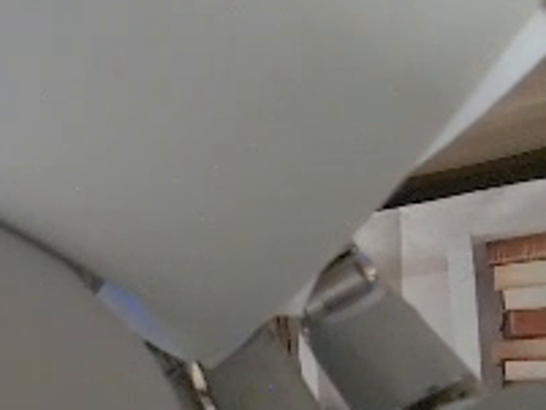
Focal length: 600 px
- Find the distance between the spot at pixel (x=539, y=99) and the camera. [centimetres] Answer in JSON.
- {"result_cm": 50.2}
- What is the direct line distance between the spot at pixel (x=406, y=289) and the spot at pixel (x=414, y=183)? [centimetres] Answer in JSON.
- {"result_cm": 9.2}
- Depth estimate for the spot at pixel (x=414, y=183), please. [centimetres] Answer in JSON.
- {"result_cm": 65.8}
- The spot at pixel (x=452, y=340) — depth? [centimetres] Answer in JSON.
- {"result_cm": 61.0}
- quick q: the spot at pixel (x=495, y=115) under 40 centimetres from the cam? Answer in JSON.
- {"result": false}
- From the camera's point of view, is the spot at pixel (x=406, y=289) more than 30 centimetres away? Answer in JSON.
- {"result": true}
